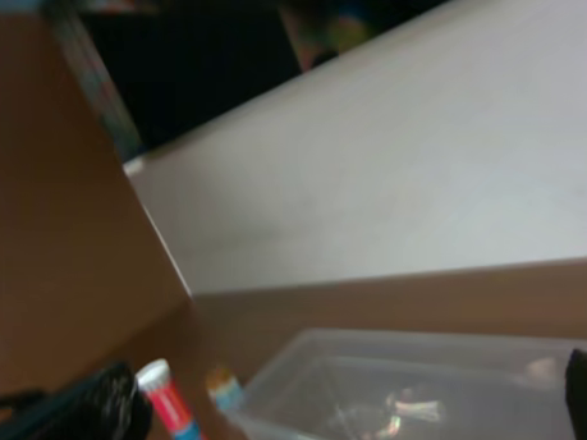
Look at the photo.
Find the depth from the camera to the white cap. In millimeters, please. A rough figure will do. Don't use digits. four hundred twenty-three millimetres
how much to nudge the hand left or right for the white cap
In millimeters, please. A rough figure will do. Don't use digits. one hundred eighty-six millimetres left
